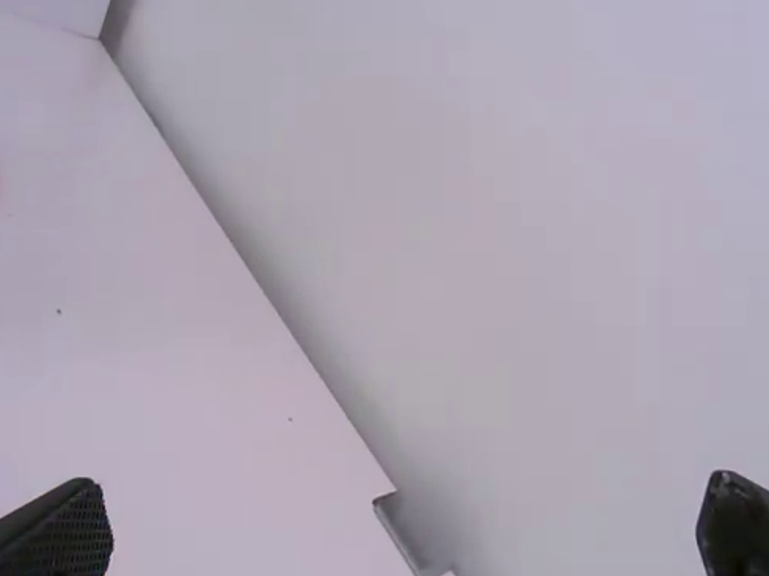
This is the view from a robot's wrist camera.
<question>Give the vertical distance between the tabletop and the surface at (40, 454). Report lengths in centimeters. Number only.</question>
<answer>0.0</answer>
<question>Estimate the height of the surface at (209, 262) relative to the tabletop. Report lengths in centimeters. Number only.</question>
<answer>0.0</answer>
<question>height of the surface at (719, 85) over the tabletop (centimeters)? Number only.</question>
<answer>33.4</answer>
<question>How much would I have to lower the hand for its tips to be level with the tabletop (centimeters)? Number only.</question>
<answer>23.9</answer>
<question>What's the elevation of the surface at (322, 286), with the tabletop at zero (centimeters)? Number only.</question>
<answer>4.1</answer>
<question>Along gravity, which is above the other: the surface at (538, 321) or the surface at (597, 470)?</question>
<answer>surface at (538, 321)</answer>
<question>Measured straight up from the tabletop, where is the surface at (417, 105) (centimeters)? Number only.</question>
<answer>21.4</answer>
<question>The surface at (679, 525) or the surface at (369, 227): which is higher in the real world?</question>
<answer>surface at (679, 525)</answer>
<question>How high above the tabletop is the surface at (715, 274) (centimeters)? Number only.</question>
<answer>25.6</answer>
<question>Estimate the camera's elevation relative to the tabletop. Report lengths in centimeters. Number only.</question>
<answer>30.5</answer>
